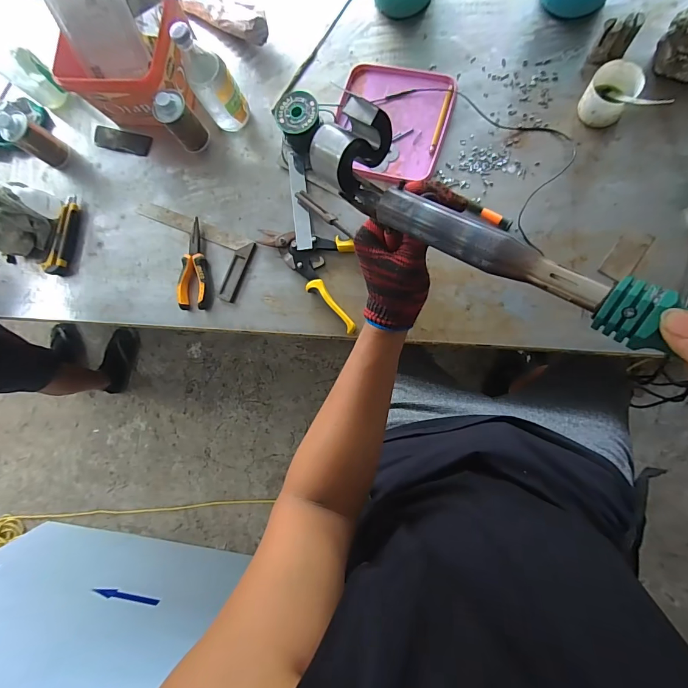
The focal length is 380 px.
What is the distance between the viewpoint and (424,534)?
0.344m

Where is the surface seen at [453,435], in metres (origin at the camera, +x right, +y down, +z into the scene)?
(0.149, 0.123, 0.508)

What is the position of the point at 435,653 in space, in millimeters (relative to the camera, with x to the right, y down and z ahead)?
(53, 178, 216)

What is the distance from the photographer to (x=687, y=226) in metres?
0.544

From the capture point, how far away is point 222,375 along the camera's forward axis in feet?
4.744

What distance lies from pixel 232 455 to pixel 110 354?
661 mm

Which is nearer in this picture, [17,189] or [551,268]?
[551,268]

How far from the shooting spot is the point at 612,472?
520 millimetres

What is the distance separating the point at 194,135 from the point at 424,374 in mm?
597

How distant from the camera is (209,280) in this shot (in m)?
0.665

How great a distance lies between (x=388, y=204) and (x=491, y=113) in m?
0.500

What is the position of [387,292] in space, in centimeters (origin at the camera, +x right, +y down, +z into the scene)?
(4.1, -4.9, 35.6)

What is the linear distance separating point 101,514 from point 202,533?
42.7 cm

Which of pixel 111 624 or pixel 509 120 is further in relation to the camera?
pixel 111 624

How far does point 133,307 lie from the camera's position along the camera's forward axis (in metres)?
0.683

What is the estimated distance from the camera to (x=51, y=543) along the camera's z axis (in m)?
1.342

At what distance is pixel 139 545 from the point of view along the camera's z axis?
58.53 inches

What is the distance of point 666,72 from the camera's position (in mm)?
552

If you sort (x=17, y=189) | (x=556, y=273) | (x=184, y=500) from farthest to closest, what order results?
(x=184, y=500) > (x=17, y=189) > (x=556, y=273)

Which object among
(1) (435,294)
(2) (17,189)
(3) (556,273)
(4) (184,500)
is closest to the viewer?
(3) (556,273)

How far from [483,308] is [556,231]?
0.162 meters

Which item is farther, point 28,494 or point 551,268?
point 28,494

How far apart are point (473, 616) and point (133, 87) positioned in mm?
820
